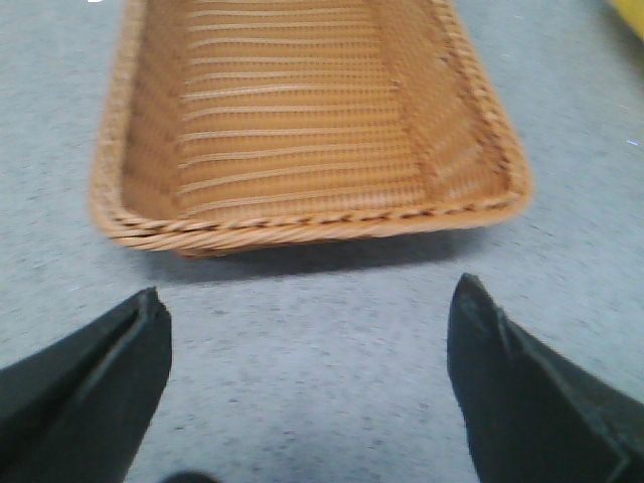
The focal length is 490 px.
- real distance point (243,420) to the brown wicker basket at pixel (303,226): 4.1 in
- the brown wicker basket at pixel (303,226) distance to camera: 9.8 in
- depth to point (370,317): 11.6 in
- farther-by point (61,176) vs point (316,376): 2.7 in
